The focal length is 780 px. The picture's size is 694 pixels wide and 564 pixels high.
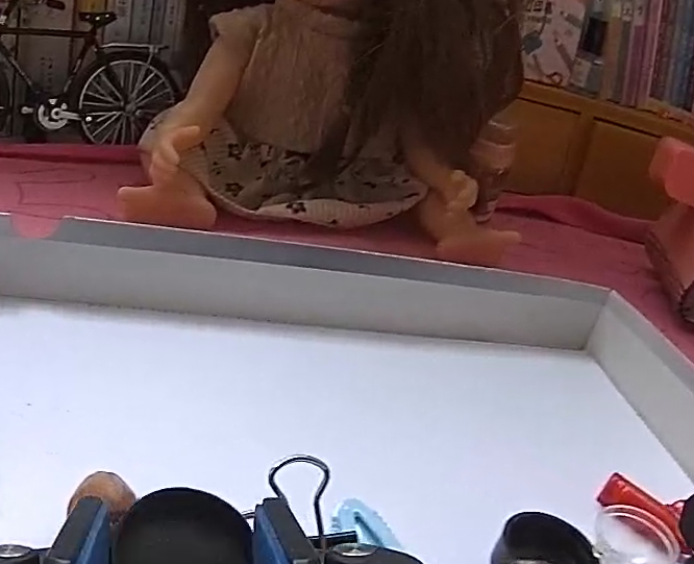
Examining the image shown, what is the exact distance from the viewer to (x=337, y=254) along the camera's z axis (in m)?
0.315

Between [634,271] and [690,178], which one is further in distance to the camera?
[634,271]

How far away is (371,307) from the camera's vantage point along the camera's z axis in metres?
0.324

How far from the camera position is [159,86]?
0.463 metres

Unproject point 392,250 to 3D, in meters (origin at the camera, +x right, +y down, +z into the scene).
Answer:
(0.025, -0.017, 0.420)

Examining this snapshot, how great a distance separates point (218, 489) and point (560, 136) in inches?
17.08

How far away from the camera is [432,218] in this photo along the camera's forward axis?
1.436 ft

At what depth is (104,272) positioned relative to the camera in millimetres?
285

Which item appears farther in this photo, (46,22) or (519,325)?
(46,22)

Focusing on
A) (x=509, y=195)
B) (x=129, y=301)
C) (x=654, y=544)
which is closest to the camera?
(x=654, y=544)

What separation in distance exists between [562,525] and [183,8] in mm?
384

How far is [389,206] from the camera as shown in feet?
1.420

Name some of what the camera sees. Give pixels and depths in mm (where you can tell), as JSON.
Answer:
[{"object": "white tray", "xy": [651, 359], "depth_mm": 329}, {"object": "seated doll", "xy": [332, 68], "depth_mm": 406}, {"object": "round black cap", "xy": [182, 557], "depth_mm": 152}, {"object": "wire-handled binder clip", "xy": [298, 486]}, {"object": "clear round lid", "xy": [637, 545]}, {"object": "pale blue clip", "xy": [361, 525]}]

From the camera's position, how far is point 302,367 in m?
0.288

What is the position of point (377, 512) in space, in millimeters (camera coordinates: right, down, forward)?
(11, 68, 226)

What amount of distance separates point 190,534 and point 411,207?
1.009 feet

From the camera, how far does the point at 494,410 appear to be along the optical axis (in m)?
0.298

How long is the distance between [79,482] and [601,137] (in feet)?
1.607
